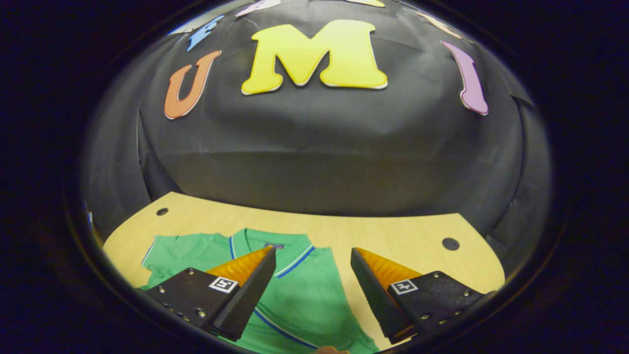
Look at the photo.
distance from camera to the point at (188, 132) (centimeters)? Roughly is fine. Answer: 36 cm
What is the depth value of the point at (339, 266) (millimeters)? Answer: 239 mm
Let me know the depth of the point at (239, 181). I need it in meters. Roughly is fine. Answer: 0.40 m
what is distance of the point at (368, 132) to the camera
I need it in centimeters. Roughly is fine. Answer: 31 cm
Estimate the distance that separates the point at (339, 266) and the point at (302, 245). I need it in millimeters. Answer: 92 mm
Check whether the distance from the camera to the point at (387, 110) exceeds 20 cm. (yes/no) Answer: yes
